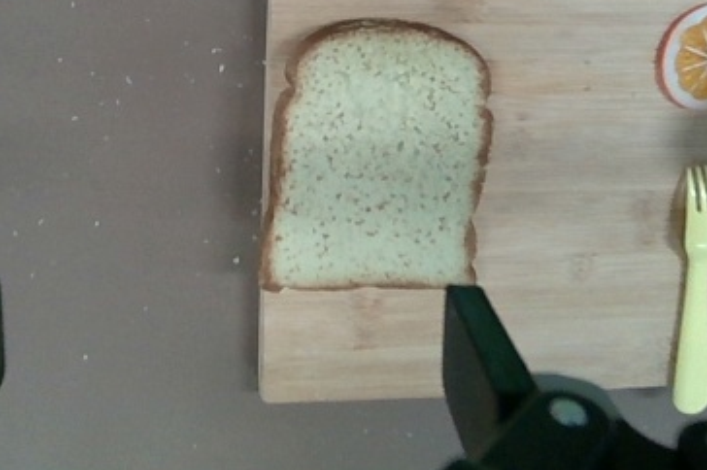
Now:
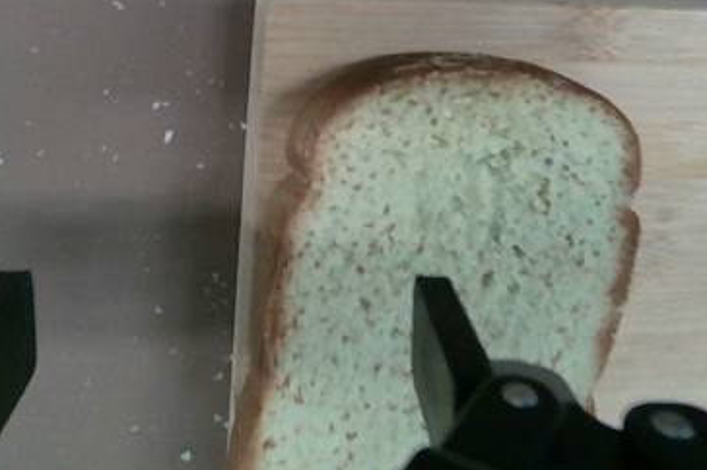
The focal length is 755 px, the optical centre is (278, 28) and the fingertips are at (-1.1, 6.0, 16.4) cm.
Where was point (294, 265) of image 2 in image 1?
[288, 134]
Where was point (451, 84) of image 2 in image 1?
[371, 35]
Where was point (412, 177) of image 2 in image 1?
[353, 87]
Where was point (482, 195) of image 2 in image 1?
[395, 98]
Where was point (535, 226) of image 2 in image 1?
[426, 116]
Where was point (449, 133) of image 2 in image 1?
[372, 62]
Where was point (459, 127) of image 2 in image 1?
[377, 58]
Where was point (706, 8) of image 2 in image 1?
out of view
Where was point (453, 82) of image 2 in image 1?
[372, 34]
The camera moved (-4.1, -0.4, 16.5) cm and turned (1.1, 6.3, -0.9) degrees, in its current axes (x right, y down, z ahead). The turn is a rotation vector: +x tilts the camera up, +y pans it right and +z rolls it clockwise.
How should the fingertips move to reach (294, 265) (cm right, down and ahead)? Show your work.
Match in image 1: (288, 134)
Lens distortion: small
With the camera's turn undone = (288, 134) rotated by (-1.1, -6.3, 0.9) degrees = (203, 149)
Disparity in y = 149 - 265 = -116 px
Pixels from centre = 149 - 28 = 121 px
Depth = (focal length * move down - pixels from centre * move ahead) / disparity = (755 * (-0.4) - 121 * 16.5) / (-116) = (-302 - 1996.5) / (-116) = -2298.5 / (-116) = 19.8 cm
Right of the camera = (x - centre x) * depth / focal length = (294 - 278) * 19.8 / 755 = 0.4 cm
Down from the camera = (y - centre y) * depth / focal length = (265 - 28) * 19.8 / 755 = 6.2 cm
From the fingertips = (right, down, depth) - fingertips = (0.4, 6.2, 19.8) - (-1.1, 6.0, 16.4) = (1.5, 0.2, 3.4) cm
Would the fingertips close on that exact spot? no
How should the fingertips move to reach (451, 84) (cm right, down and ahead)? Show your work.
Match in image 1: (371, 35)
Lens distortion: small
With the camera's turn undone = (371, 35) rotated by (-1.1, -6.3, 0.9) degrees = (287, 50)
Disparity in x = 287 - 451 = -164 px
Pixels from centre = 287 - 278 = 9 px
Depth = (focal length * move right - pixels from centre * move ahead) / disparity = (755 * (-4.1) - 9 * 16.5) / (-164) = (-3095.5 - 148.5) / (-164) = -3244 / (-164) = 19.8 cm
Right of the camera = (x - centre x) * depth / focal length = (451 - 278) * 19.8 / 755 = 4.5 cm
Down from the camera = (y - centre y) * depth / focal length = (84 - 28) * 19.8 / 755 = 1.5 cm
From the fingertips = (right, down, depth) - fingertips = (4.5, 1.5, 19.8) - (-1.1, 6.0, 16.4) = (5.6, -4.5, 3.4) cm
Would the fingertips close on that exact spot? no
